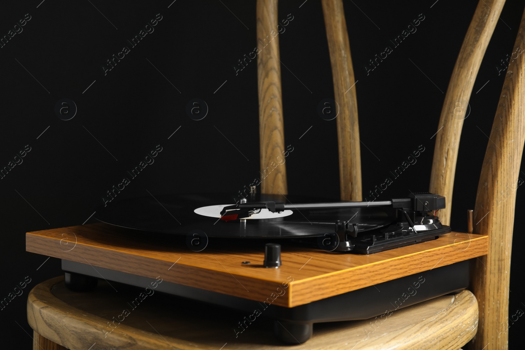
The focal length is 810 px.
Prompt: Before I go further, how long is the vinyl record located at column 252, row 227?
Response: My estimate is 32 centimeters.

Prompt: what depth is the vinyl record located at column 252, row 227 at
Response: Somewhere near 81 centimeters.

